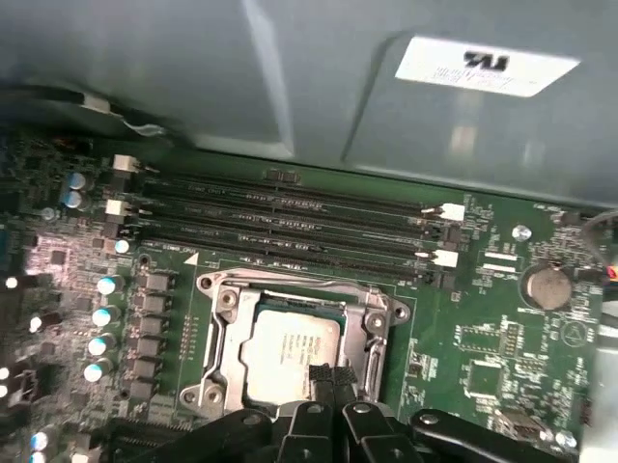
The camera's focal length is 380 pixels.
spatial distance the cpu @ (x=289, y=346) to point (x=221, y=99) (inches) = 4
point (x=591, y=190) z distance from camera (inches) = 6
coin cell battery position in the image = (x=543, y=286)
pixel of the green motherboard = (x=483, y=346)
